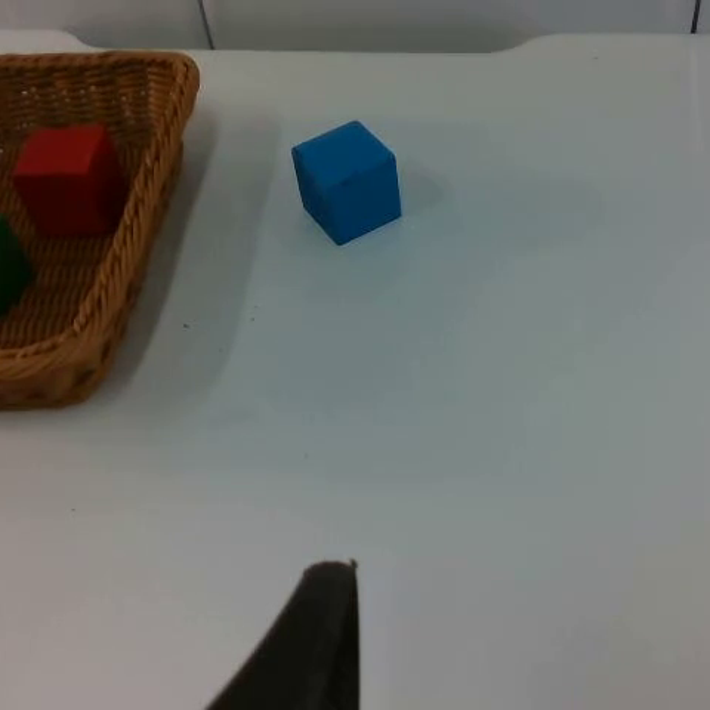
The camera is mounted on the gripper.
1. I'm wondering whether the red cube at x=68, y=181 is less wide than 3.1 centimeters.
no
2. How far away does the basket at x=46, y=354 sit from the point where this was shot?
44.7 centimeters
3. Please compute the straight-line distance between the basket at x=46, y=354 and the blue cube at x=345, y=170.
20.9 centimeters
